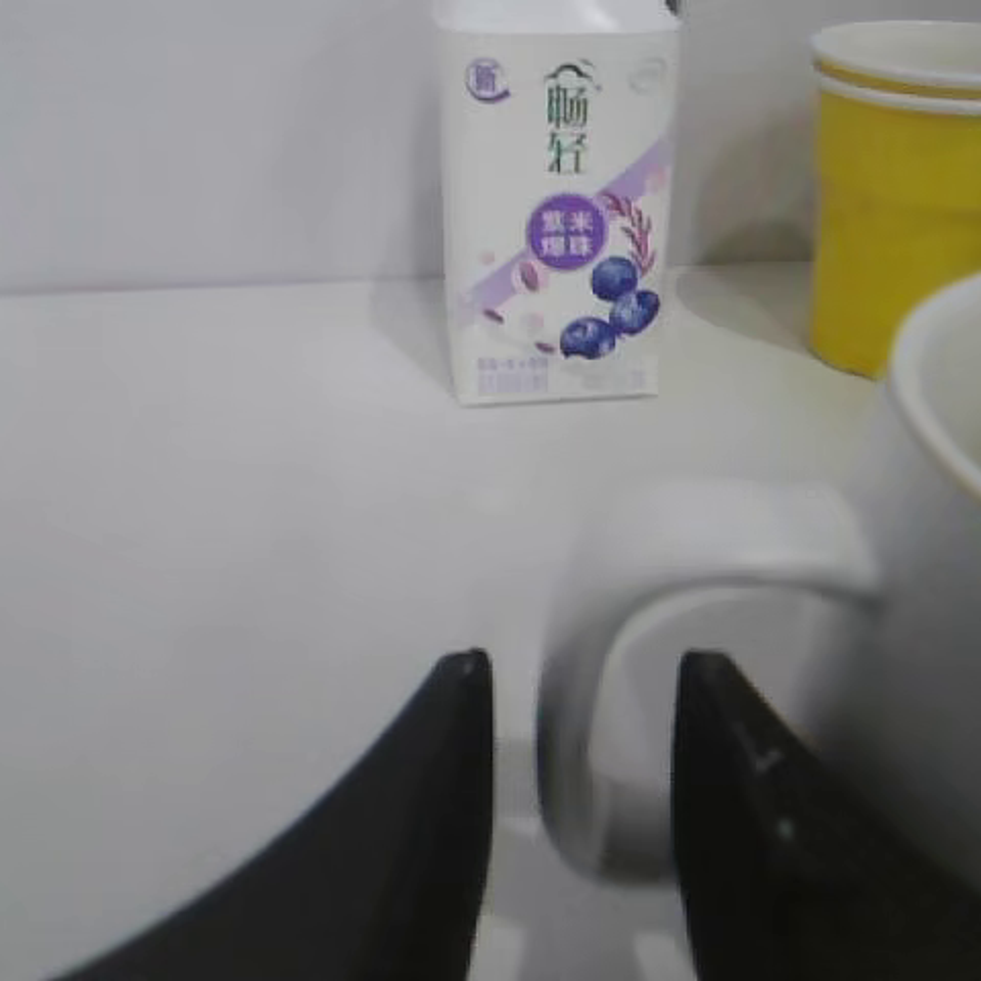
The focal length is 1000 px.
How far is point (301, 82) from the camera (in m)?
0.299
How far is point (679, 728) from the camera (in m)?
0.113
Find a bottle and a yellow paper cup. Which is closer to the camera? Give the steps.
Bottle: at (556, 86), depth ≈ 22.3 cm
Yellow paper cup: at (935, 184), depth ≈ 24.6 cm
Compare the depths: 22.3 < 24.6
Closer: bottle
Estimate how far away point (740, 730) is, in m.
0.095
